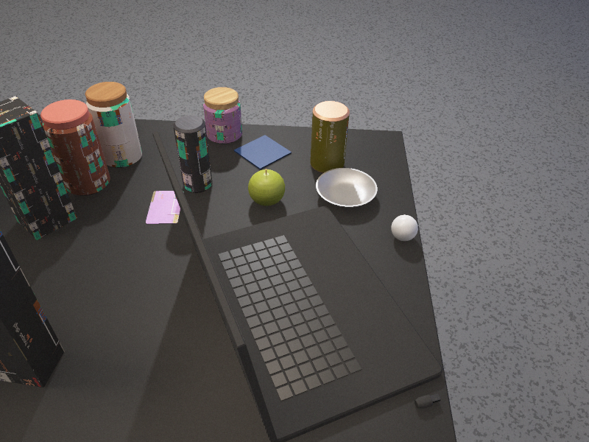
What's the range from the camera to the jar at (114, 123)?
89.7 cm
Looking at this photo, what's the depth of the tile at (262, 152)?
100.7 cm
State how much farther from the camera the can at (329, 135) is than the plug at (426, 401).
28.5 cm
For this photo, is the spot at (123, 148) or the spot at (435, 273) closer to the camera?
the spot at (123, 148)
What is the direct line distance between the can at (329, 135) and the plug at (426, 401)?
47.8 cm
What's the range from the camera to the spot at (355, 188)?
92.7 cm
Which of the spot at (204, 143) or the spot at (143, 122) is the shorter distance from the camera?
the spot at (204, 143)
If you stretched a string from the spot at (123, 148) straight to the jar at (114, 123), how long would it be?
5.5 cm
